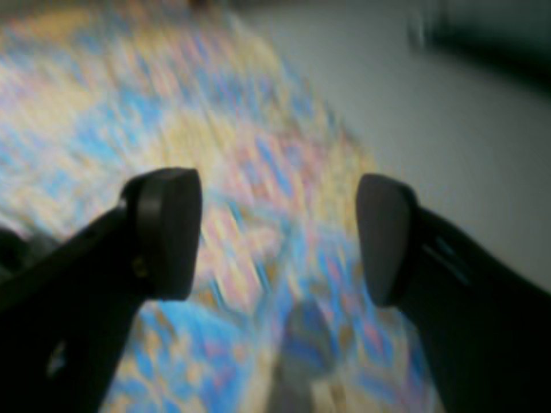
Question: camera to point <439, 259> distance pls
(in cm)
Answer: 7.2 cm, roughly.

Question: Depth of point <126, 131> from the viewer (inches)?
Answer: 12.7 in.

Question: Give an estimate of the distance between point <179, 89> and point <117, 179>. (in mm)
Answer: 145 mm

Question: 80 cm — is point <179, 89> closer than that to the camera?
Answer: Yep.

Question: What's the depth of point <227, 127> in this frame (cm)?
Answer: 31.7 cm from the camera.

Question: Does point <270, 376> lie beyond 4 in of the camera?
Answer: Yep.

